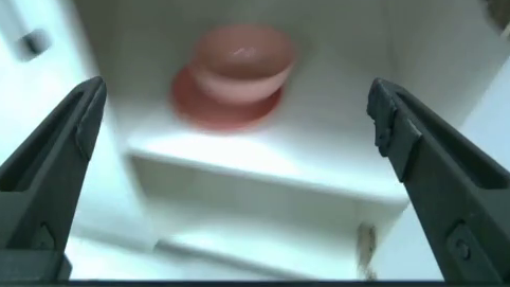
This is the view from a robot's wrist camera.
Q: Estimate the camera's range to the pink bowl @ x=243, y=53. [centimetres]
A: 51.3 cm
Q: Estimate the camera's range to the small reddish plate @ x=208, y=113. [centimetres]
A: 46.3 cm
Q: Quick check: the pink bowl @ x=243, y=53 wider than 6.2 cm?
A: Yes
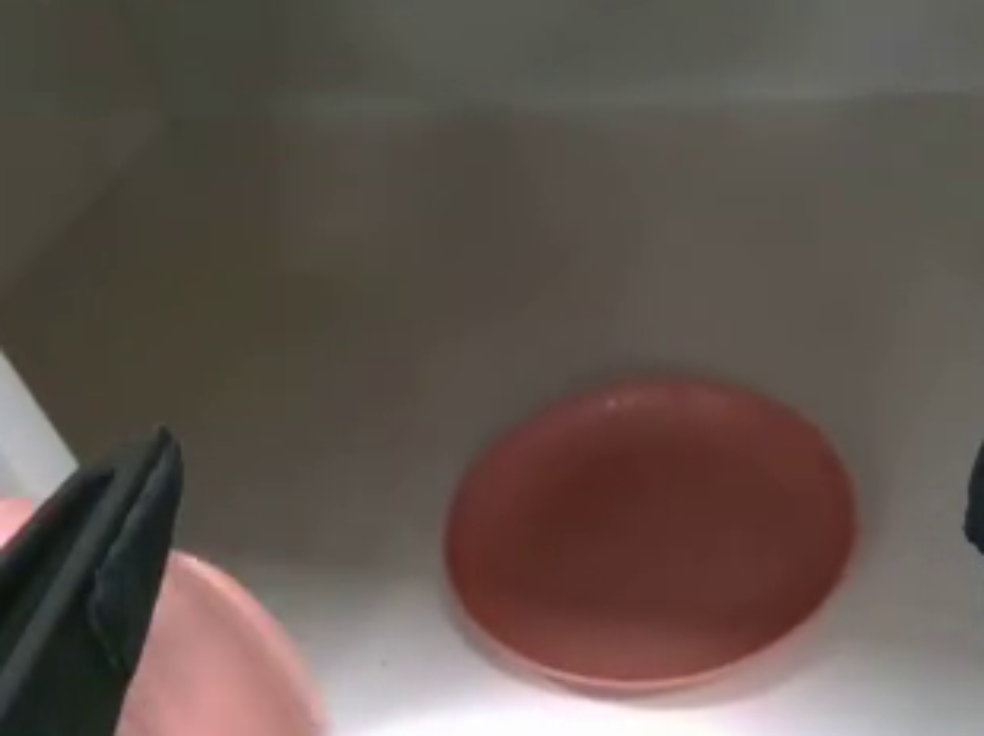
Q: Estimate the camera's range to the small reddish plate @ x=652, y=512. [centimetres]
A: 39.9 cm
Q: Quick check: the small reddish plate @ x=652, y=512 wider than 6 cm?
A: Yes
